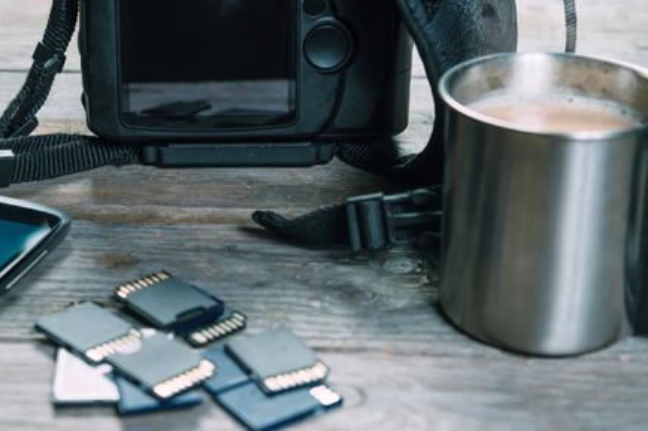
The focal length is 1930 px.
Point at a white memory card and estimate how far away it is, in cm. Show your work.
Location: (81, 382)
Opposite edges: (55, 372), (118, 397)
Span in pixels = sqrt((118 - 55)^2 + (397 - 372)^2) = 68 px
Physical span ≈ 1.9 cm
Depth = focal length * physical span / span in pixels = 1930 * 1.9 / 68 = 53.9 cm
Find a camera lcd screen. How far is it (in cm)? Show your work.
Location: (208, 58)
Opposite edges: (120, 60), (294, 57)
Span in pixels = sqrt((294 - 120)^2 + (60 - 57)^2) = 174 px
Physical span ≈ 6.0 cm
Depth = focal length * physical span / span in pixels = 1930 * 6.0 / 174 = 66.6 cm
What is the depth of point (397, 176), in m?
0.652
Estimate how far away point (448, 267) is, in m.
0.553
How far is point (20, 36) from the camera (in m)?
0.834
